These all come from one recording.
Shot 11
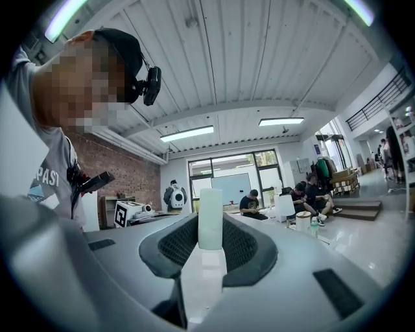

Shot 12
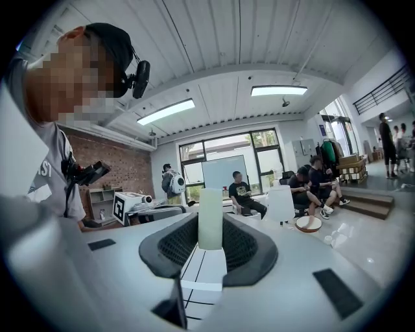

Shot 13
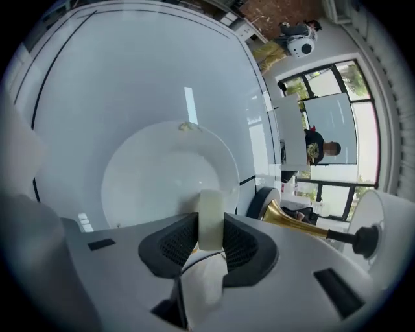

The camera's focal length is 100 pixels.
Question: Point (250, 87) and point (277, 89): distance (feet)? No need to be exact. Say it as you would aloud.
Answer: nine feet

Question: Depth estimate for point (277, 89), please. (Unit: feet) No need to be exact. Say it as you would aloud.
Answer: six feet

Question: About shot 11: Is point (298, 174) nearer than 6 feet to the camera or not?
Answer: no

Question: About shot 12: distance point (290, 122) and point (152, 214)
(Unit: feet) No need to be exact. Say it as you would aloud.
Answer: fourteen feet

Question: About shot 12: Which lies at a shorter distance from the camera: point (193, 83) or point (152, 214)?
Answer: point (152, 214)

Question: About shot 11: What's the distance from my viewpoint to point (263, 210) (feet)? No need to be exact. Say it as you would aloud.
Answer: nine feet

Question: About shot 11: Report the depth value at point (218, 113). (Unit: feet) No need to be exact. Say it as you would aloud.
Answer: six feet

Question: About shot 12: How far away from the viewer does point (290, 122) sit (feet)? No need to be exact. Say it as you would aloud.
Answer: nine feet

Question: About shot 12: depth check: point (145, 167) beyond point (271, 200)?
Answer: yes

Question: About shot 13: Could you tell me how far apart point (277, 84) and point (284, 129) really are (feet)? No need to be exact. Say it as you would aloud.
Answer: eight feet

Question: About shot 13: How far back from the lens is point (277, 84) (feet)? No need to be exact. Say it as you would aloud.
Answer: six feet

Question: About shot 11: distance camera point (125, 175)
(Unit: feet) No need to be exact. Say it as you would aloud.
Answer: seven feet

